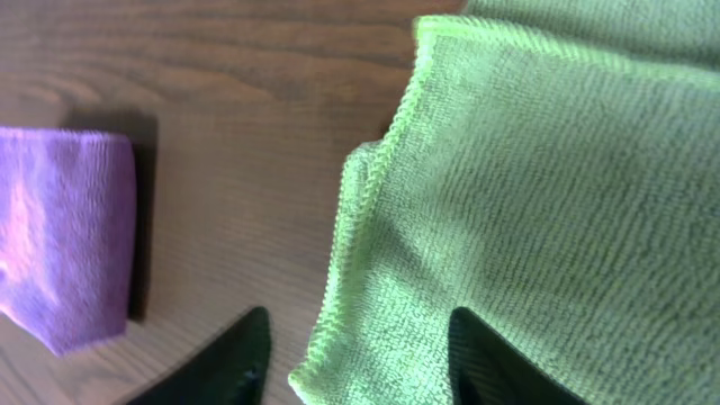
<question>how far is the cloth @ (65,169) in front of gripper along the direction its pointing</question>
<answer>116 millimetres</answer>
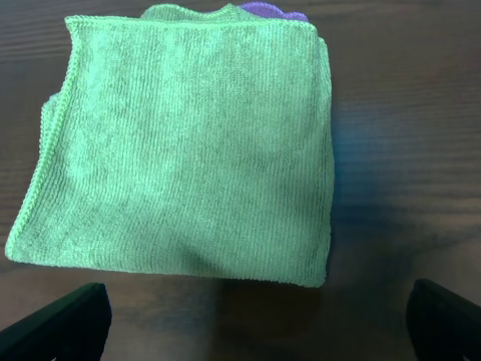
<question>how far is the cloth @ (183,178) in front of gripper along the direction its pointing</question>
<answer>72 millimetres</answer>
